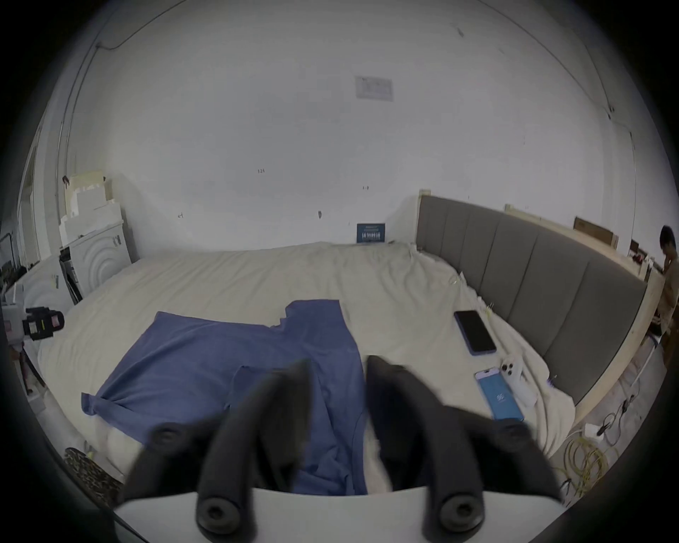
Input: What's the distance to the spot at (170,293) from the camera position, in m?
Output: 0.626 m.
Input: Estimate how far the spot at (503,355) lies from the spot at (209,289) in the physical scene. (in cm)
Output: I'd say 97.7 cm.
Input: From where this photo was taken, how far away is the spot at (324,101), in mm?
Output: It's 874 mm away.
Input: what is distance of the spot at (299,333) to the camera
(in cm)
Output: Approximately 47.2 cm.
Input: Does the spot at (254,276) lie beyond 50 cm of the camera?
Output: yes
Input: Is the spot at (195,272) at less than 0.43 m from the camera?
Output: no
